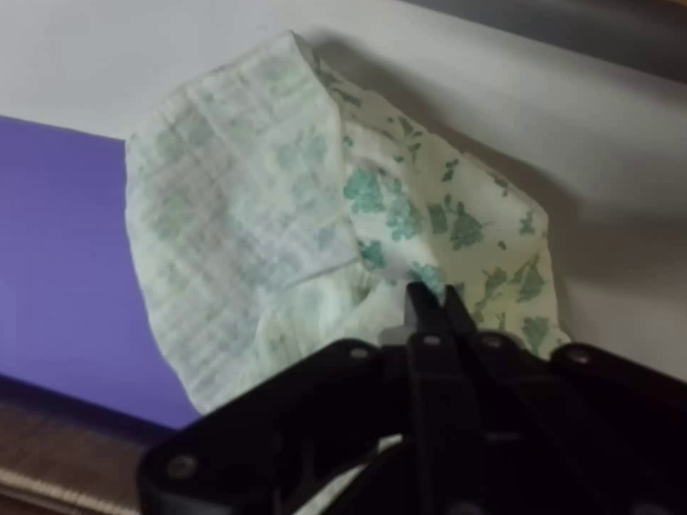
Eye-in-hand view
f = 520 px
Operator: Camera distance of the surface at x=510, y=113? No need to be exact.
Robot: 24 cm.
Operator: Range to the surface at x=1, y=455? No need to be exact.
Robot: 23 cm.
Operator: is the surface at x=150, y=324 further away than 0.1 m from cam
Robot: Yes.
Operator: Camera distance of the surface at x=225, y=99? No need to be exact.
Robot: 22 cm.
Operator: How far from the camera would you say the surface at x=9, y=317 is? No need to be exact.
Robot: 26 cm.
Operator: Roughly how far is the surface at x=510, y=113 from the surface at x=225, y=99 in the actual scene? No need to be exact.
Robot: 13 cm.
